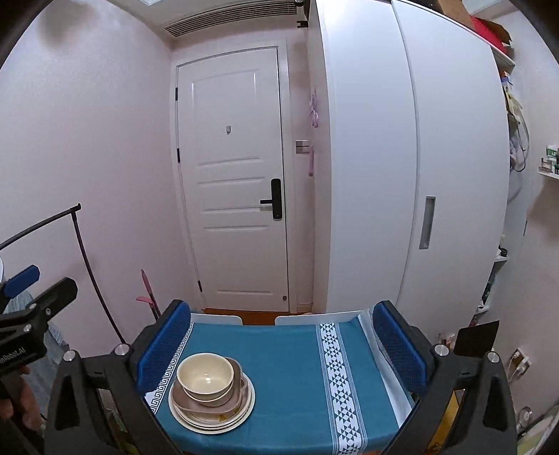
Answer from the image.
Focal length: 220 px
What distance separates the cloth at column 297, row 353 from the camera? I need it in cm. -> 49.0 cm
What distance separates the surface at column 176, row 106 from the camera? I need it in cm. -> 127.9 cm
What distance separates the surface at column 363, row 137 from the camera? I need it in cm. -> 62.2 cm
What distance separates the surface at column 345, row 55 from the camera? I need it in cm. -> 55.4 cm
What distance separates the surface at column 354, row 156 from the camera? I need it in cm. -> 64.0 cm
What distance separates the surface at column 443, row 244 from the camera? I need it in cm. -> 67.1 cm
